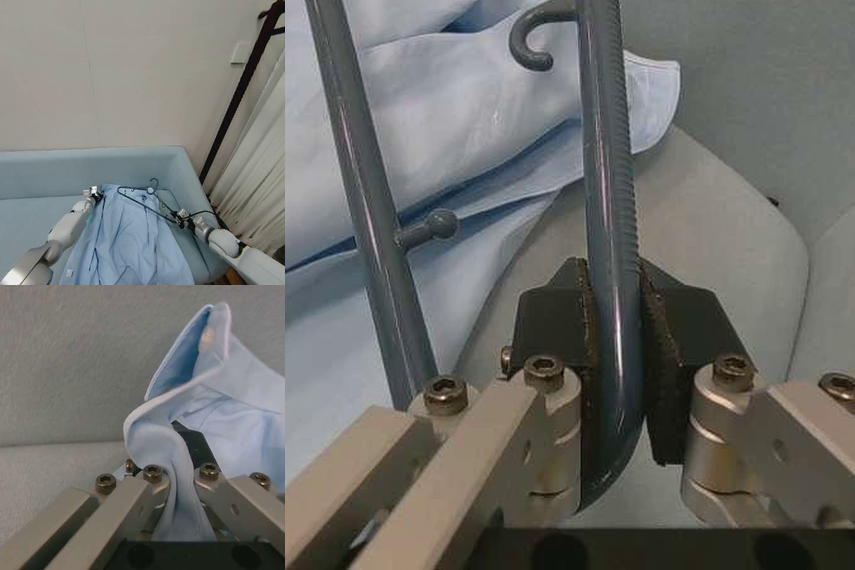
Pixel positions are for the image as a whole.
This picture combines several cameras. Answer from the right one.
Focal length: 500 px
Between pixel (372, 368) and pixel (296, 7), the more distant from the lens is pixel (296, 7).
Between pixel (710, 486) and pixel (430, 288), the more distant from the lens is pixel (430, 288).
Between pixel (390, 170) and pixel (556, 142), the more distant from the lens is pixel (556, 142).
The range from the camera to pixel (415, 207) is 0.202 meters.
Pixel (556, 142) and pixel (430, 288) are 0.109 meters apart.
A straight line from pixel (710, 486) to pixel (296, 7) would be 0.267 meters long.
